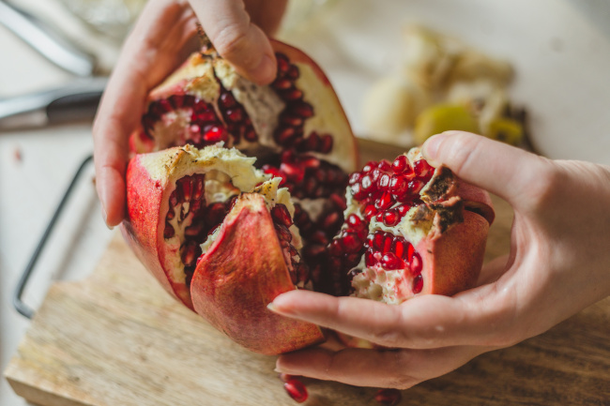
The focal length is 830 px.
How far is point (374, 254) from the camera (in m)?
0.290
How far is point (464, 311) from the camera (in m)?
0.263
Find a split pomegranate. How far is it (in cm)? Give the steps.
Position in the image: (285, 202)
Edges: (133, 157), (480, 263)
Size in the image = √((480 - 133)² + (263 - 157)²) = 363 px
Real size ≈ 12.8 cm
Distance = focal length × real size / size in the image = 830 × 12.8 / 363 = 29.3 cm
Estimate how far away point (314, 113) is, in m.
0.334
